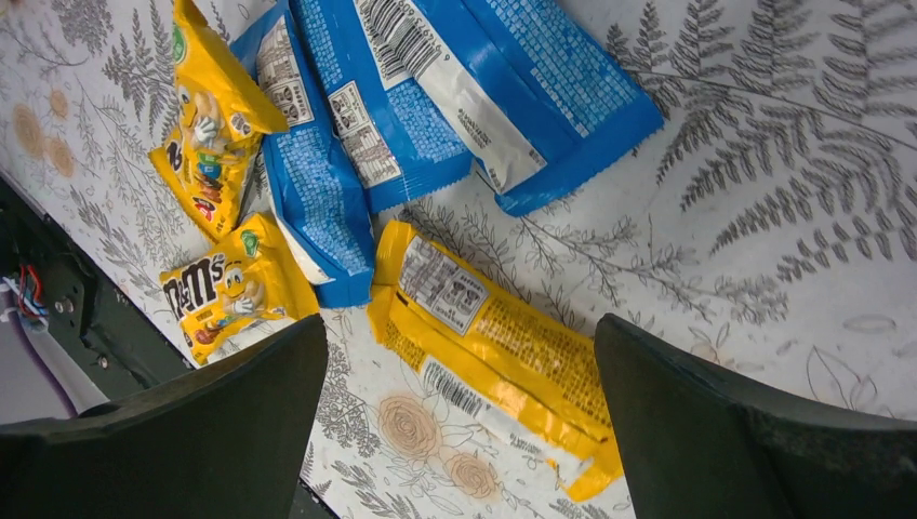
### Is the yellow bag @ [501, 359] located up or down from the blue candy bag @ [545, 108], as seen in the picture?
down

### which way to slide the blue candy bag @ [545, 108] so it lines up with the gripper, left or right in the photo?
left

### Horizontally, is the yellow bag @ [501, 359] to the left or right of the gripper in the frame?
right

